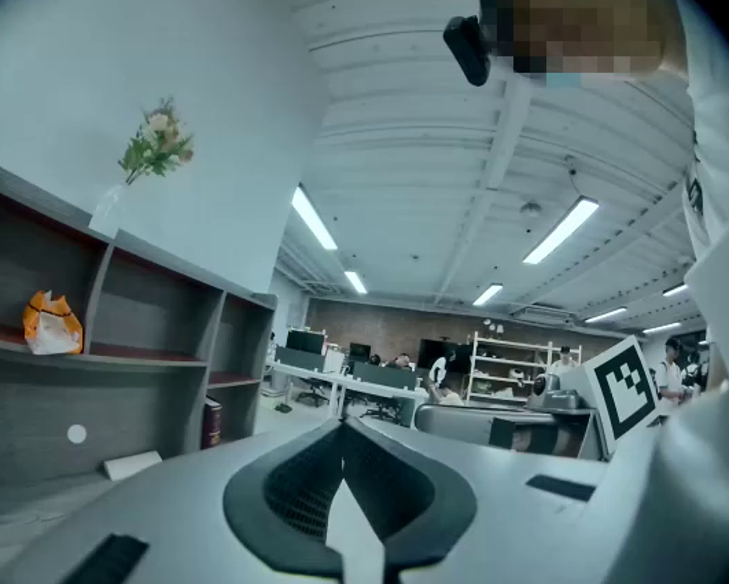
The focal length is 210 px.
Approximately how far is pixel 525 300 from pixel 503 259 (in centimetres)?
209.5

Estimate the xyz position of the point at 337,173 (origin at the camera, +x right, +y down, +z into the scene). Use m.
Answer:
(-0.281, -1.311, 2.140)

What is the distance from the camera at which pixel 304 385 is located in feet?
13.473

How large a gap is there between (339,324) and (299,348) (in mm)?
2466

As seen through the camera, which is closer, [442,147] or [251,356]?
[251,356]

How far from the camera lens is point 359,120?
1.521 meters

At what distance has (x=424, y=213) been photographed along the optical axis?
8.536 ft

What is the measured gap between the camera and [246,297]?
23.78 inches

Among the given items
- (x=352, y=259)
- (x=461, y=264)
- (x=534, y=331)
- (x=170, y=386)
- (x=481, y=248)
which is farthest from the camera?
(x=534, y=331)

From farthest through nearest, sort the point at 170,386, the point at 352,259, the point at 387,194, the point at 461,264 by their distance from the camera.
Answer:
the point at 352,259
the point at 461,264
the point at 387,194
the point at 170,386

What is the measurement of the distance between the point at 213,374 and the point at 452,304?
18.170 feet

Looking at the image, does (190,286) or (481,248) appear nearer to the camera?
(190,286)

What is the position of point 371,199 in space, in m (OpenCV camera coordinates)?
(0.096, -1.144, 2.498)

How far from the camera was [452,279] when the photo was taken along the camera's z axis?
4296 mm

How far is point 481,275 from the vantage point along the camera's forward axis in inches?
154.60

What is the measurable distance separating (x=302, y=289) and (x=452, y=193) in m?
4.261

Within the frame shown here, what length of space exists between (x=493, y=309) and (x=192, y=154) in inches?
243.55

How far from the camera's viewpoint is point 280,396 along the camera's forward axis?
309.8cm

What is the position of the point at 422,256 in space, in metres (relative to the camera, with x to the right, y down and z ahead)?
(1.024, -0.640, 3.652)

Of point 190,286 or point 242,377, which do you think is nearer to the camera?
point 190,286

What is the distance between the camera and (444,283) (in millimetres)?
4309

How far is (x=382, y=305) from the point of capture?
17.932 ft

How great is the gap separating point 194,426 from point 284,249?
3.742 meters
